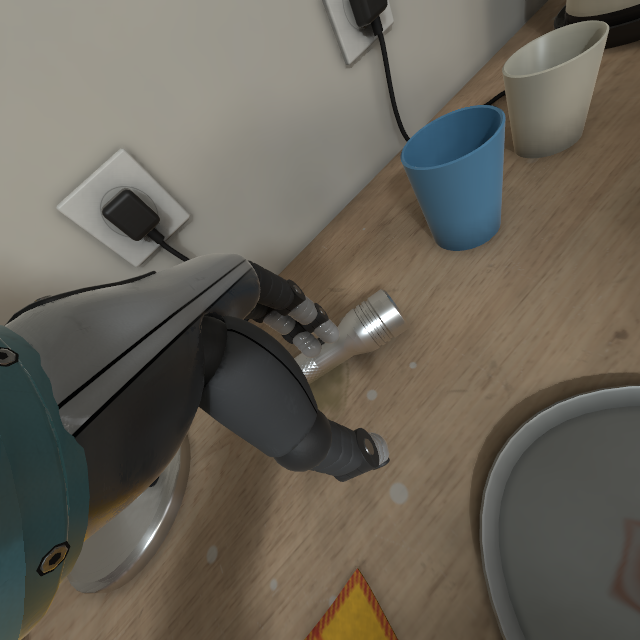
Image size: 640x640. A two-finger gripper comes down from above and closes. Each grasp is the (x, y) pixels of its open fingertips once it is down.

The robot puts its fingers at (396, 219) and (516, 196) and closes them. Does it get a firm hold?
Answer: No

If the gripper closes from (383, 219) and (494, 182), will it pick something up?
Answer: No

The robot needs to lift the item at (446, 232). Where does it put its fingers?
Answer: [[403, 188], [513, 147]]

